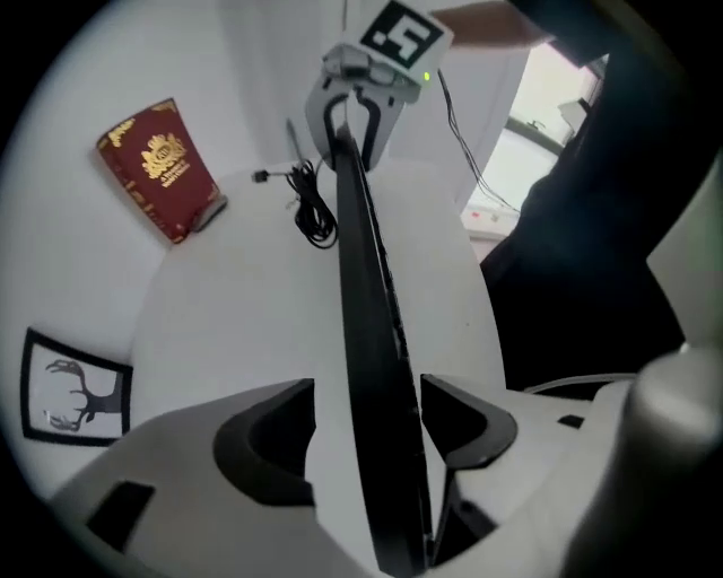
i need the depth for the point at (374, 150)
approx. 0.172 m
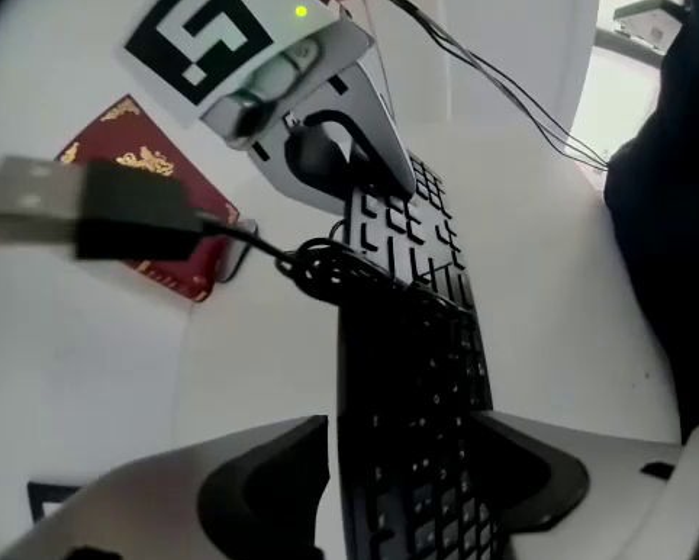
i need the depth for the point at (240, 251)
approx. 0.319 m
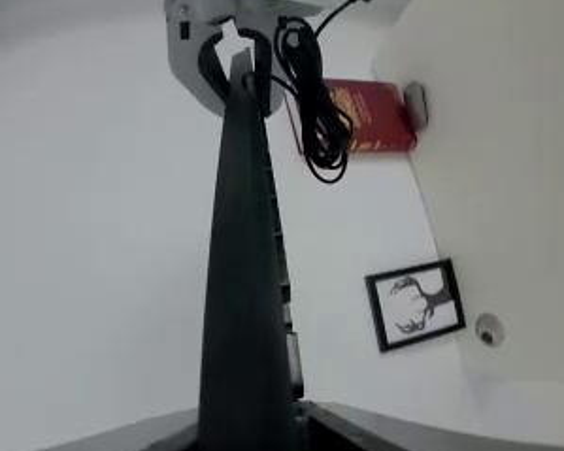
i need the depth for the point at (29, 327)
approx. 0.370 m
